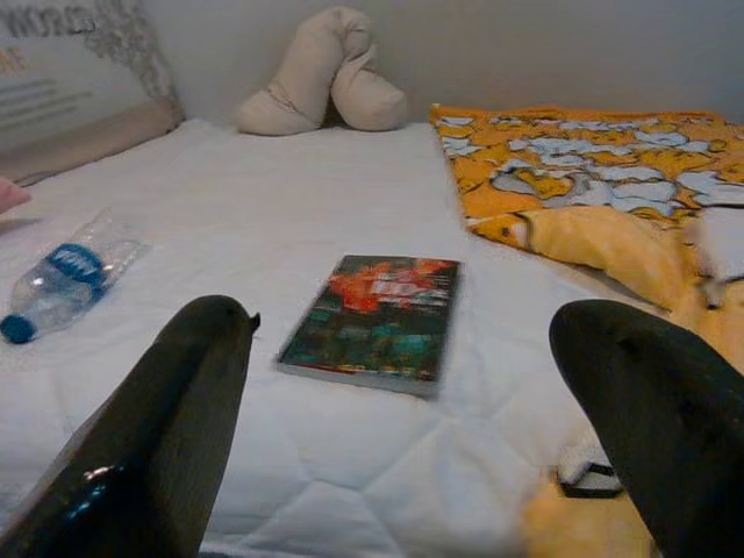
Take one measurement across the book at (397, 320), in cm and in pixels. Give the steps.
Physical span ~ 13.9 cm
Edge pixels: (312, 304), (448, 331)
Apparent span = sqrt((448 - 312)**2 + (331 - 304)**2) = 139 px
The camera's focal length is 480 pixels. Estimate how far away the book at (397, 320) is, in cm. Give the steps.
Depth = focal length * physical span / apparent span = 480 * 13.9 / 139 = 48.0 cm
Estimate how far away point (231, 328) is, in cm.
9.1
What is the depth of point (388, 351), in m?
0.406
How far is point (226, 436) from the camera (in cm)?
8.7
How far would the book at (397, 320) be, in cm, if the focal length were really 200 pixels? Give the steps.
Depth = focal length * physical span / apparent span = 200 * 13.9 / 139 = 20.0 cm
